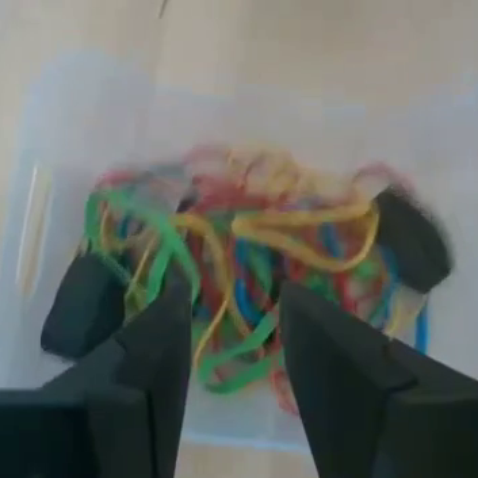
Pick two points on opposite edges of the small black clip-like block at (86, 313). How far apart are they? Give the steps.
Actual size ≈ 4.2 cm
Opposite edges: (69, 357), (106, 266)
Size in pixels = √((106 − 69)² + (357 − 266)²) = 98 px
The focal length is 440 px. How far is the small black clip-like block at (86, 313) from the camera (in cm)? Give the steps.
Distance = focal length × actual size ÷ size in pixels = 440 × 4.2 ÷ 98 = 18.9 cm
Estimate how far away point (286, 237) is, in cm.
20.0
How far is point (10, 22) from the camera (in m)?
0.258
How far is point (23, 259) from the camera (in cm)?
23.1
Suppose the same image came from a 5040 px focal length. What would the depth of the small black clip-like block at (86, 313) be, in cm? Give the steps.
Distance = focal length × actual size ÷ size in pixels = 5040 × 4.2 ÷ 98 = 216.0 cm
